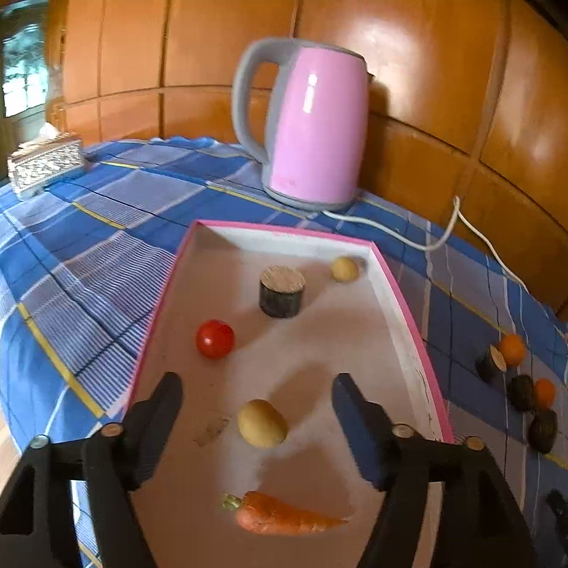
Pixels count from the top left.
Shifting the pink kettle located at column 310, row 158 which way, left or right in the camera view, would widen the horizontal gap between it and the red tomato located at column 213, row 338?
right

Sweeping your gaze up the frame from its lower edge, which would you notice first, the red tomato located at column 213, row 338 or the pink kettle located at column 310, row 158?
the red tomato

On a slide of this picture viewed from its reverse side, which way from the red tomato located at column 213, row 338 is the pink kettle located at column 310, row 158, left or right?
left

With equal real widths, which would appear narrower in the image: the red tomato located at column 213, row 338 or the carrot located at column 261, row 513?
the red tomato

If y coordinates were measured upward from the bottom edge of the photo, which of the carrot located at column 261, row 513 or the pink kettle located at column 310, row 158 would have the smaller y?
the carrot

